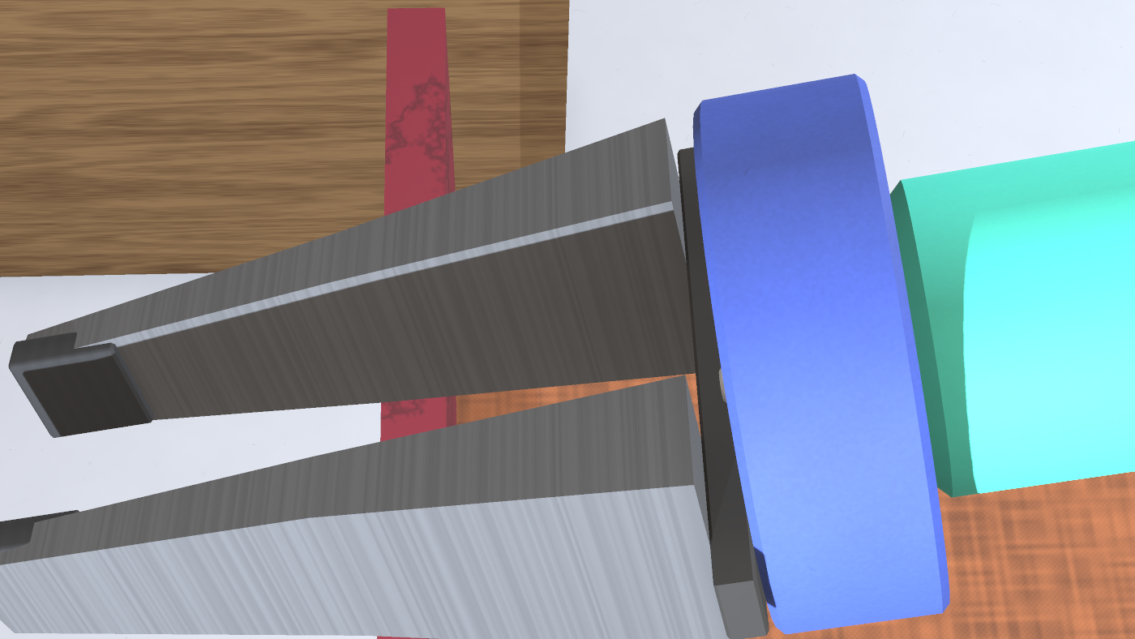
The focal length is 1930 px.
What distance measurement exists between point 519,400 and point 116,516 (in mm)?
430

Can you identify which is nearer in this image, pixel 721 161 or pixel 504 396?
pixel 721 161

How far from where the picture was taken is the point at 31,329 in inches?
66.47

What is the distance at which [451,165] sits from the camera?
2.334 ft

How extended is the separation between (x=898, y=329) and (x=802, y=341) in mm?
13

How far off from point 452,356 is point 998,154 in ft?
5.079

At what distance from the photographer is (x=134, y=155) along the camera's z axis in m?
1.557

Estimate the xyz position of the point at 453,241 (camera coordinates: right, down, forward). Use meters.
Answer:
(-0.018, -0.012, 0.306)

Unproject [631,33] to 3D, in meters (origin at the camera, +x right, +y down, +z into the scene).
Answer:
(0.062, -0.277, 1.866)

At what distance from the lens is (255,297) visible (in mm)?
312

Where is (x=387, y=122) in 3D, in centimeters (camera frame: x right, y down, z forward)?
(-6.0, -6.6, 64.6)

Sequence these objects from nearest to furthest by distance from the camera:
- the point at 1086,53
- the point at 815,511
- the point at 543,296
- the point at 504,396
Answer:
the point at 815,511, the point at 543,296, the point at 504,396, the point at 1086,53

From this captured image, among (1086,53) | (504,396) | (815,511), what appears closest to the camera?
(815,511)

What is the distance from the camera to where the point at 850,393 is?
25.4 cm

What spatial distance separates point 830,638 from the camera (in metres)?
0.671

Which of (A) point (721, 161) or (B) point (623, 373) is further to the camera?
(B) point (623, 373)

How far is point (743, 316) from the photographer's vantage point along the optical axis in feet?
0.843

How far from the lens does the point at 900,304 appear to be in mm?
254

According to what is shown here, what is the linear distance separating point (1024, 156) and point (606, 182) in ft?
5.118

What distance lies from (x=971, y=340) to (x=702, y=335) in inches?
1.74

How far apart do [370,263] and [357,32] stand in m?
1.149

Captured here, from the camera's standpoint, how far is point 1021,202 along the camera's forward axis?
0.275 m
